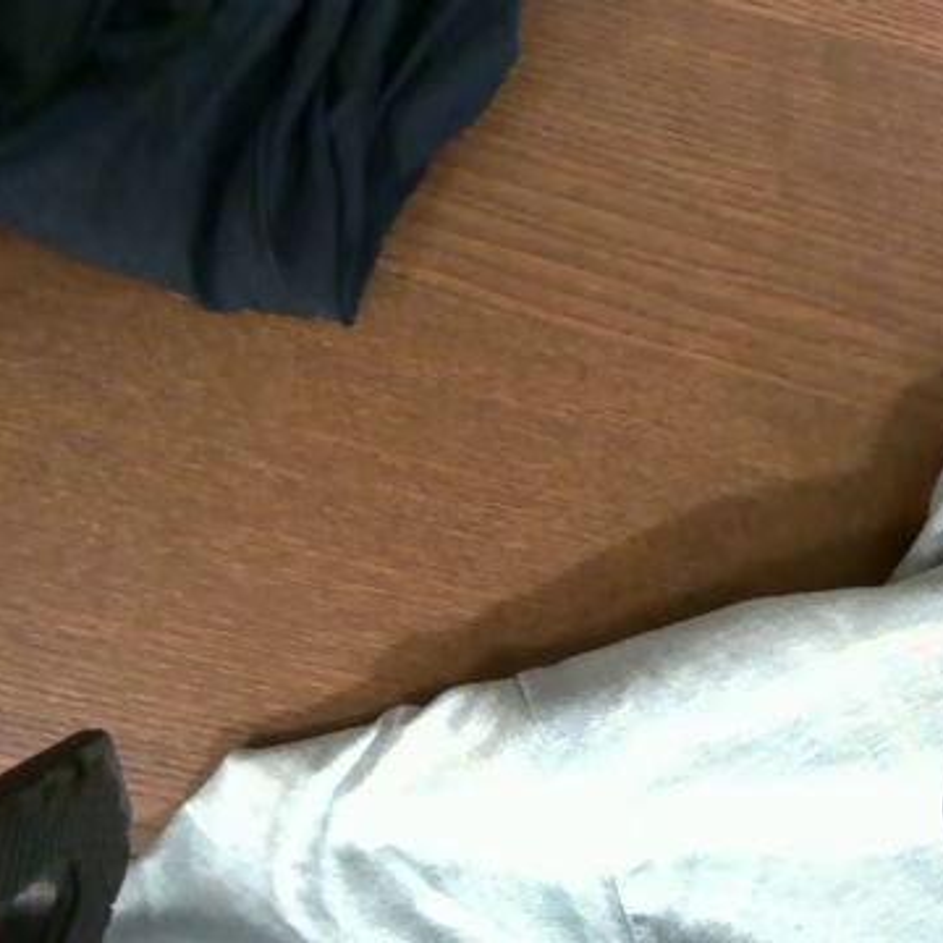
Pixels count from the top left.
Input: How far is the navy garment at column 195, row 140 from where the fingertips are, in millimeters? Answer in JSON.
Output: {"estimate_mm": 169}
